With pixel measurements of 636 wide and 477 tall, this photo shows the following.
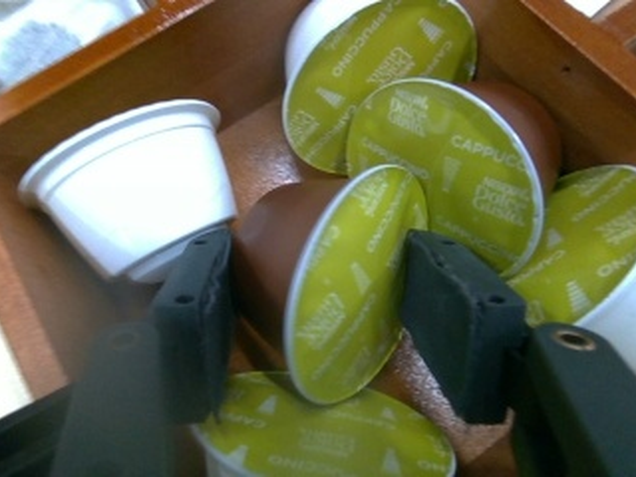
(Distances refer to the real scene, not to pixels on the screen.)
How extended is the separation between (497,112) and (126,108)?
8.8 centimetres

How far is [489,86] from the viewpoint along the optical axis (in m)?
0.101

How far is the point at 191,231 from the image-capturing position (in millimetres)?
96

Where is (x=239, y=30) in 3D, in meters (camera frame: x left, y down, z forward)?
(0.021, -0.055, 0.112)

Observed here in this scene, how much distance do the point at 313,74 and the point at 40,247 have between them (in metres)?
0.076

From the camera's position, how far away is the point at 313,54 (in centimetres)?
10.1

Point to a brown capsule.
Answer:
[328,269]

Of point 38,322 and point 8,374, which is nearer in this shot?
point 38,322

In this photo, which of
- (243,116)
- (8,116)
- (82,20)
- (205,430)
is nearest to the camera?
(205,430)

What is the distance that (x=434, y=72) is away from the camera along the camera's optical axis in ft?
0.377

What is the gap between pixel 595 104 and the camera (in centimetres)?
9.8

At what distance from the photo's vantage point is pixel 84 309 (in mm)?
99

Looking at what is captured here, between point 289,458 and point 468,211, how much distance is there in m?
0.059

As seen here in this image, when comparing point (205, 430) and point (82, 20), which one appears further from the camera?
point (82, 20)

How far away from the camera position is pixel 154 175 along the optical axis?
9.2 centimetres

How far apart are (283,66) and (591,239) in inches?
3.77

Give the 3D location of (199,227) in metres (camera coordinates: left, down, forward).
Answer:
(0.027, -0.002, 0.096)

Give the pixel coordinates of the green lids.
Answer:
(354, 285)

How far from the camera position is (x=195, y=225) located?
0.317ft
